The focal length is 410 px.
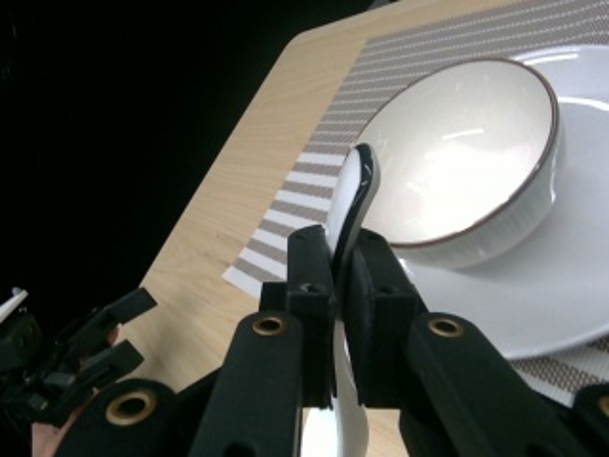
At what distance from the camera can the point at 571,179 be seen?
0.228 m

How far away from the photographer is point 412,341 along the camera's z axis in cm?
7.2

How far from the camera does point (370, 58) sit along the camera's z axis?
0.432m

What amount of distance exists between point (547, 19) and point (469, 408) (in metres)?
0.335

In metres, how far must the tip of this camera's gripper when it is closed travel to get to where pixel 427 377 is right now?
0.052

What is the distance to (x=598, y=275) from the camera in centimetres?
19.0

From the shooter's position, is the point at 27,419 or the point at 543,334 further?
the point at 27,419

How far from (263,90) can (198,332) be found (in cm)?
35.0

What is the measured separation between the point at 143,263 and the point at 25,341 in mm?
818

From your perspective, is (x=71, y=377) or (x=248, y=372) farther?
(x=71, y=377)

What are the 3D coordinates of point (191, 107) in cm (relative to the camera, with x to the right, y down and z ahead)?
(-30.9, -32.9, 111.1)

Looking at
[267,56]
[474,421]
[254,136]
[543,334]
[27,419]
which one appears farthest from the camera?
[267,56]

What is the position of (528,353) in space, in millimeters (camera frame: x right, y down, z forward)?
(98, 55, 184)

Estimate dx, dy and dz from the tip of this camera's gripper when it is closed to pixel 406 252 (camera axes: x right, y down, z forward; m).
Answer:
(0.043, 0.003, 0.083)

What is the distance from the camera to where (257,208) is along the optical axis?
432 mm

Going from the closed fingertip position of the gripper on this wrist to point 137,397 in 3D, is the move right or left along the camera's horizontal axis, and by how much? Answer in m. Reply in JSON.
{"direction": "left", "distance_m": 0.029}

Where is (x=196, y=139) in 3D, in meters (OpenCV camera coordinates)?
(-0.300, -0.246, 1.139)

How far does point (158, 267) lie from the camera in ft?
1.704

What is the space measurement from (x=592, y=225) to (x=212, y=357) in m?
0.295

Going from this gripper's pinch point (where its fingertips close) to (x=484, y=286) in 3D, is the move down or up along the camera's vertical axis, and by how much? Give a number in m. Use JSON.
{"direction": "down", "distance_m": 0.023}

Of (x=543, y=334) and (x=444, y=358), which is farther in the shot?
(x=543, y=334)

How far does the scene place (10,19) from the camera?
0.850 m

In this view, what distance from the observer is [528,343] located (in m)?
0.188

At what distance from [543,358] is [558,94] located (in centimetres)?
16.0

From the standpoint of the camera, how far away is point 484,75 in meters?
0.222

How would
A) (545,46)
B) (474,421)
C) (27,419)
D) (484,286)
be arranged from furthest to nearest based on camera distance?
(27,419), (545,46), (484,286), (474,421)

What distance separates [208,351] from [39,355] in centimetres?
14.4
